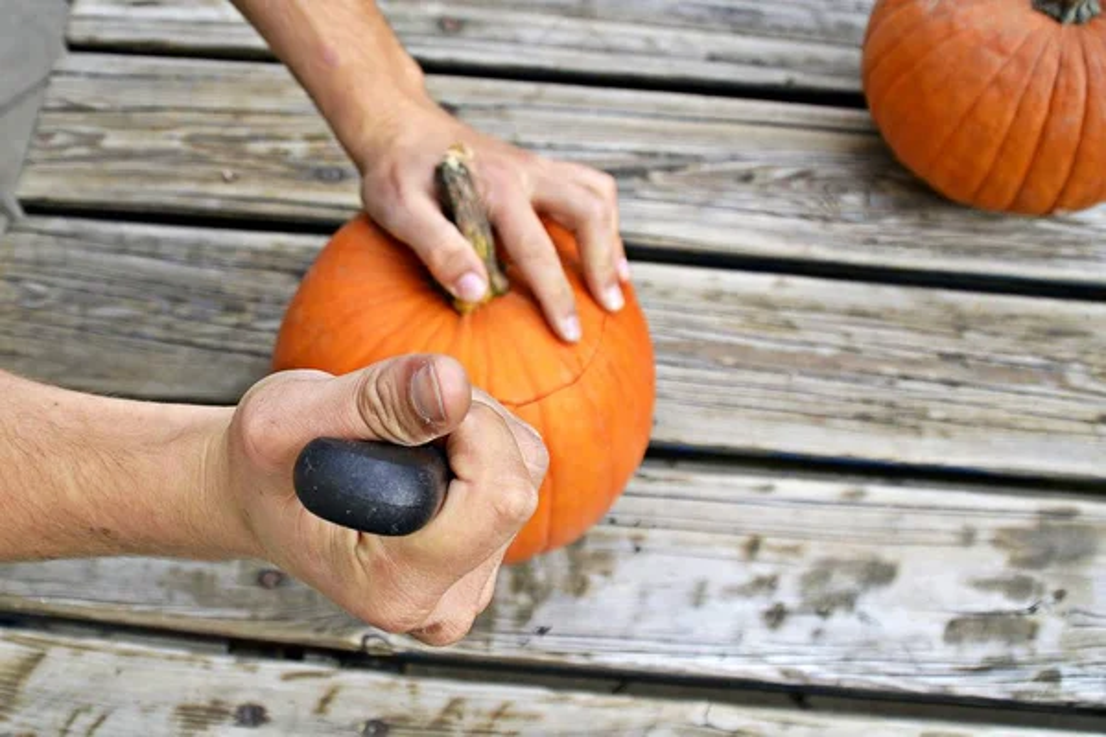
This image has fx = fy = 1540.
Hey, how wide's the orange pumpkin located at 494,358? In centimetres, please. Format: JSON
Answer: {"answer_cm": 23}
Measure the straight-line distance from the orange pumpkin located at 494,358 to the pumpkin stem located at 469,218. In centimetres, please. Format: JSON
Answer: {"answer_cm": 8}
